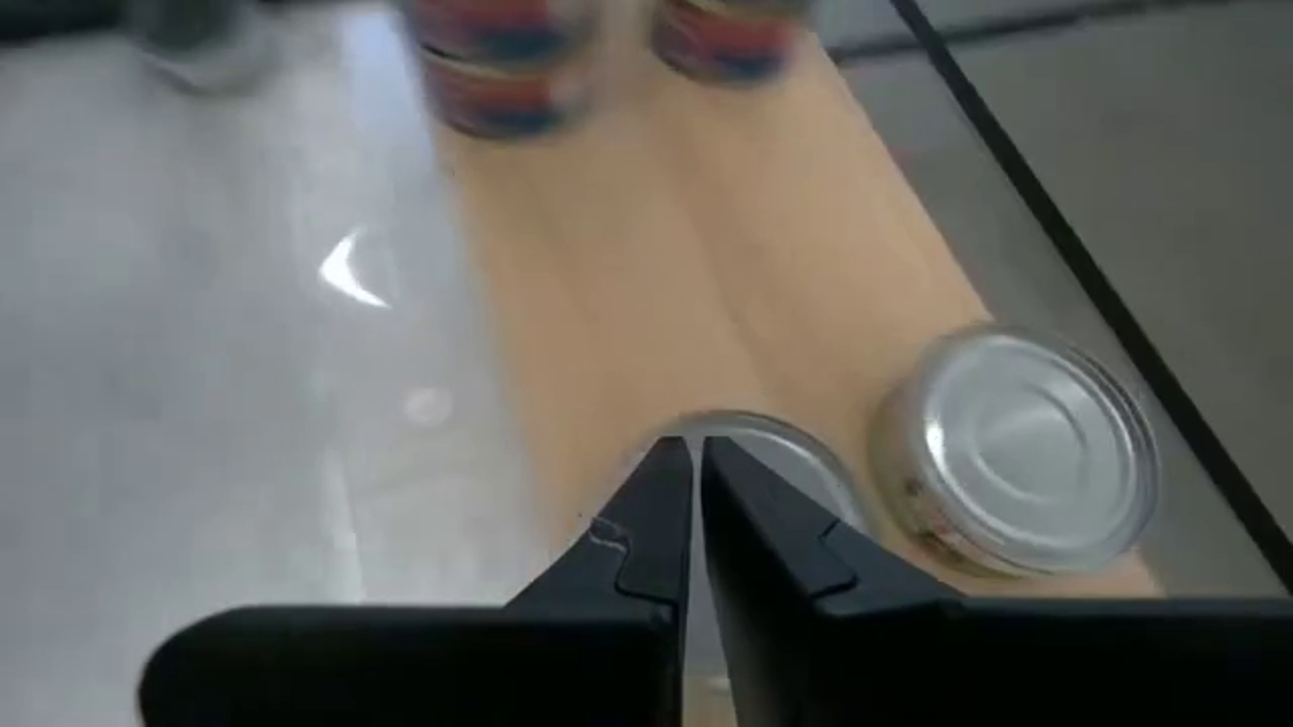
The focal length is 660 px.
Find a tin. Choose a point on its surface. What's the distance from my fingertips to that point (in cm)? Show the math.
Where the fingertips would meet: at (708, 475), depth ≈ 10.9 cm
Tin: at (724, 41), depth ≈ 29.6 cm
Ahead = object depth − fingertip depth = 29.6 − 10.9 = 18.7 cm
Right of the fingertips ≈ 2.5 cm
Down from the fingertips ≈ -16.4 cm
Straight-line distance = √(ahead² + right² + down²) = √(18.7² + 2.5² + (-16.4)²) = 25.0 cm
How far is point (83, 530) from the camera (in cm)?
35.4
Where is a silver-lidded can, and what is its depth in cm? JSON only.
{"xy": [1013, 437], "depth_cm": 21.9}
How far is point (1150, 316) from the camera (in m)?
1.514
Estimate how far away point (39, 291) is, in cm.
41.3
